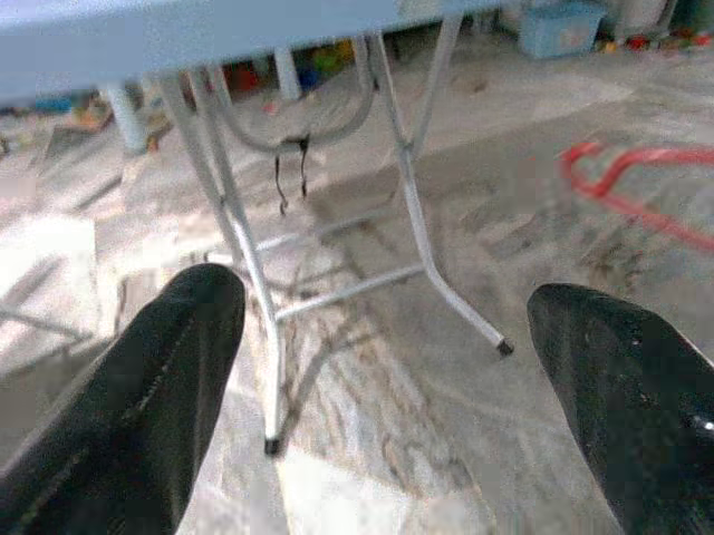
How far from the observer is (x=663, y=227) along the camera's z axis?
109.3 cm

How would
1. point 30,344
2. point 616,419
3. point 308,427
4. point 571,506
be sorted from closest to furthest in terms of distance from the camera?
1. point 616,419
2. point 571,506
3. point 308,427
4. point 30,344

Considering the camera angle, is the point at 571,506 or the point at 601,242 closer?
the point at 571,506

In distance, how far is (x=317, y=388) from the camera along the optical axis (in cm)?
87.7

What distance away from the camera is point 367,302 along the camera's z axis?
3.337 ft

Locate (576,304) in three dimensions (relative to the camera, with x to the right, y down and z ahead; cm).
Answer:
(4.1, 0.7, 8.6)

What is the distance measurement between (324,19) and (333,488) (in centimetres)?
70.0

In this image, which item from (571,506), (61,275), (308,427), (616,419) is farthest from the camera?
(61,275)

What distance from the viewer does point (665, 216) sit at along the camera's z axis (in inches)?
44.22

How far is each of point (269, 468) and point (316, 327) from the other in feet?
1.005

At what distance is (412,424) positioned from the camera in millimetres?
807

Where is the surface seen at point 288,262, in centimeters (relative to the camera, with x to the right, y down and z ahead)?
(-18.6, -1.1, 114.1)

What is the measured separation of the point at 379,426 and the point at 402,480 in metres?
0.102

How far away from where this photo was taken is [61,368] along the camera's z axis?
0.956 meters

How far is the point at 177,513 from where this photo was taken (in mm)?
73

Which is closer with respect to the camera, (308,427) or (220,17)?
(220,17)

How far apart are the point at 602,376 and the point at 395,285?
971mm

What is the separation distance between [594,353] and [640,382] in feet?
0.040

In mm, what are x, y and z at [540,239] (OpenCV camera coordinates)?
(432, -67, 1097)

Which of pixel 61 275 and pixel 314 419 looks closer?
pixel 314 419

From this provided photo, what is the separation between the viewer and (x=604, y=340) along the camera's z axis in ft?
0.245

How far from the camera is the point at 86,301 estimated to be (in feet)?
3.616

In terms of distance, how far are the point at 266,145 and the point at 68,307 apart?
712 millimetres
